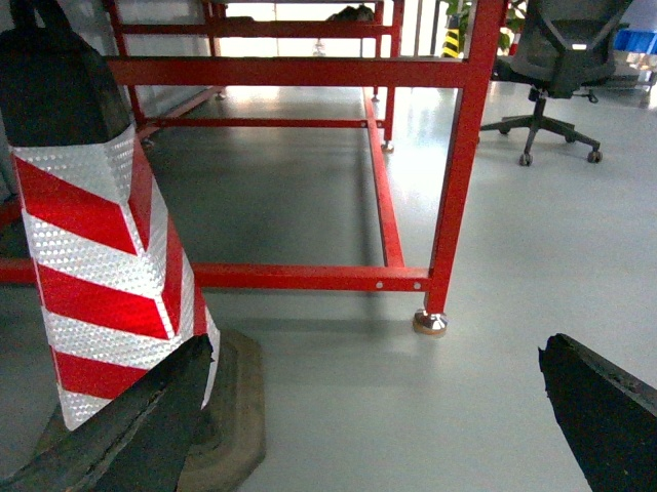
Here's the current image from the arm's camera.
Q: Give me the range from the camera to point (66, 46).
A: 0.427 m.
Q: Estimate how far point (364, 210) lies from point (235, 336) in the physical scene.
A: 0.781 m.
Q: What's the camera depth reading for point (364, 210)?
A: 1.515 m.
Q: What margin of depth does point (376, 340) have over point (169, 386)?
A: 0.852 m.
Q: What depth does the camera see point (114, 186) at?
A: 0.478 m.
